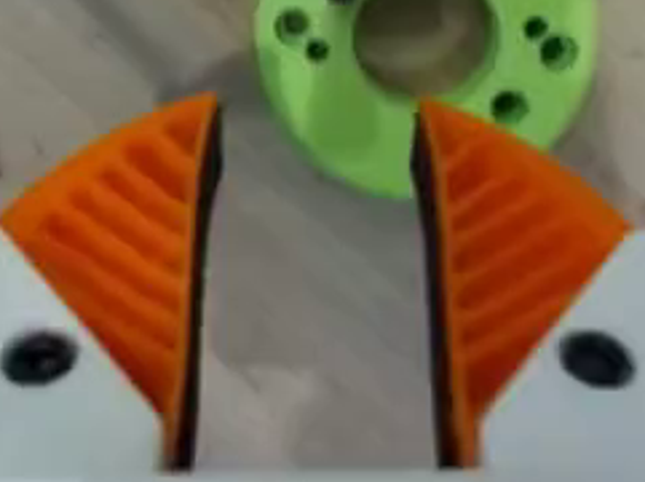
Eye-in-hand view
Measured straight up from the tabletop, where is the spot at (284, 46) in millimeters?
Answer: 18 mm
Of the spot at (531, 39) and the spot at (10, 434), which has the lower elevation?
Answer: the spot at (531, 39)
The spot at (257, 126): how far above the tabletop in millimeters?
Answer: 0 mm
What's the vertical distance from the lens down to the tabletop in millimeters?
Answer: 274 mm
